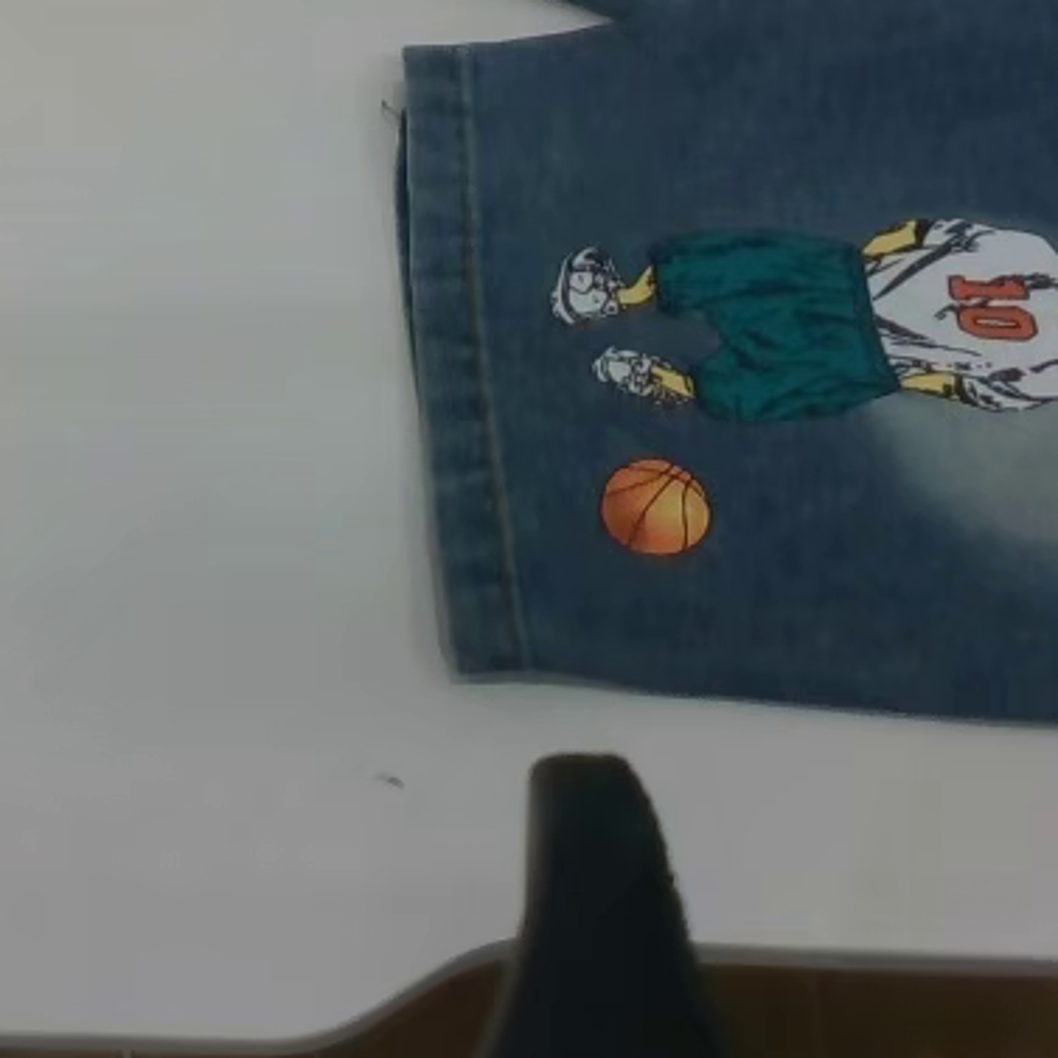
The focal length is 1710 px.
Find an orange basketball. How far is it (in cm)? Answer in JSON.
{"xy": [655, 506], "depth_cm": 43.5}
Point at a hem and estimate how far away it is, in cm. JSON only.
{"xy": [442, 234], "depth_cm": 48.3}
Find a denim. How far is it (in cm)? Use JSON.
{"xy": [879, 29], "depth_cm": 48.2}
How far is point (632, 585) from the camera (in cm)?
42.7
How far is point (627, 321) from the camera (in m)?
0.460
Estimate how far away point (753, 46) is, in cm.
48.9
